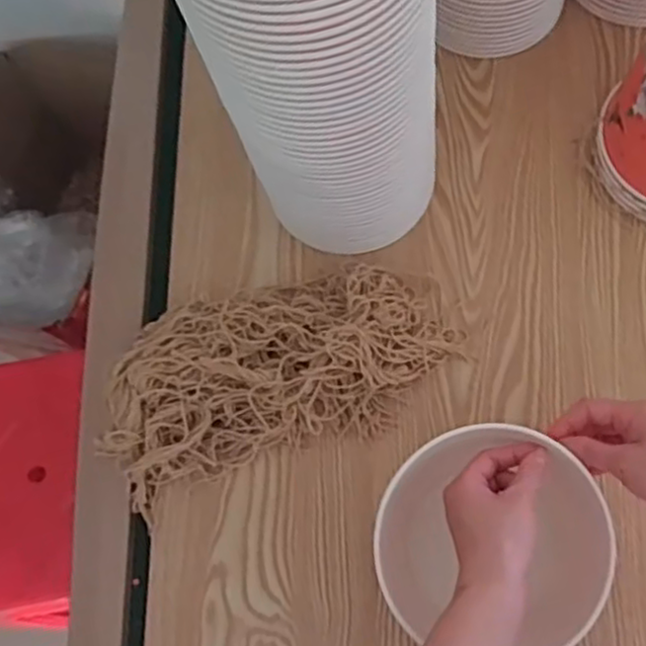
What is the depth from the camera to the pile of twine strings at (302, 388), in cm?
63.0
